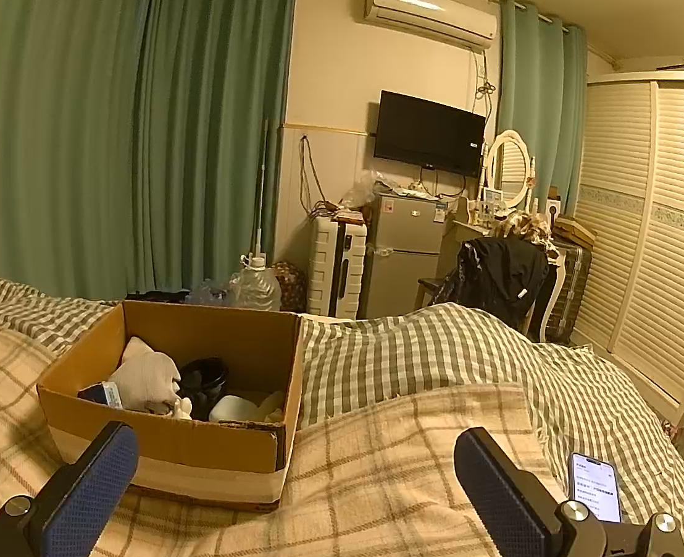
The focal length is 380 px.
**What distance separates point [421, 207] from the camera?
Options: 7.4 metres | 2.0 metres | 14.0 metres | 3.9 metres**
2.0 metres

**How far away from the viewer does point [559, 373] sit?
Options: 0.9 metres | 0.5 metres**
0.5 metres

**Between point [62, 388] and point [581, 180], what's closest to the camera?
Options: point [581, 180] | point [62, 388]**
point [62, 388]

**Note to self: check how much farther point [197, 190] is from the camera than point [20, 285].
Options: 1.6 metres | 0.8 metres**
1.6 metres

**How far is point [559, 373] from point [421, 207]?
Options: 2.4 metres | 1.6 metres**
1.6 metres

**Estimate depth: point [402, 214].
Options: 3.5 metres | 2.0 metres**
2.0 metres

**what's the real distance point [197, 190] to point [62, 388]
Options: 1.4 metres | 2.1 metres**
2.1 metres

